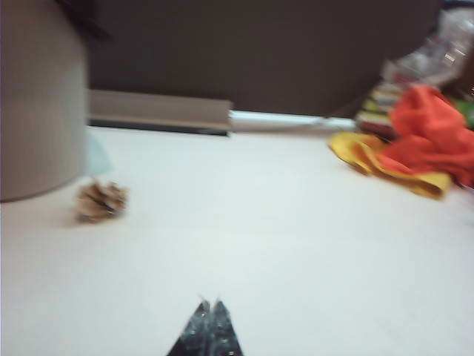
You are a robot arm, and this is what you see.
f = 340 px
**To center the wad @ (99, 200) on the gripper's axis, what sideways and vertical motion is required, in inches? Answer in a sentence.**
Aligning the claw with the wad @ (99, 200) in the end effector's frame takes 6.6 in to the left and 6.2 in down.

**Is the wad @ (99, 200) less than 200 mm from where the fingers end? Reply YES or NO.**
NO.

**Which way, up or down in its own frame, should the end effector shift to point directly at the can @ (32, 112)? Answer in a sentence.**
In the gripper frame, the vertical direction toward the can @ (32, 112) is down.

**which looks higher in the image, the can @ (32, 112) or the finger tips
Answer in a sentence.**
In the image, the can @ (32, 112) appears higher than the finger tips.

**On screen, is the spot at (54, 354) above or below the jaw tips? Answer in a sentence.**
In the frame, the spot at (54, 354) is below the jaw tips.

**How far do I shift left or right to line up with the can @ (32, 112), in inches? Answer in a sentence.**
The off-center distance of the can @ (32, 112) from the gripper centerline is 9.7 in to the left.

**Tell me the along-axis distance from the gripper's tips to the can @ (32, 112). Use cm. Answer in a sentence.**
Ignoring sideways offset, the can @ (32, 112) is ahead of the fingertips along the gripper's pointing direction by 31.6 cm.

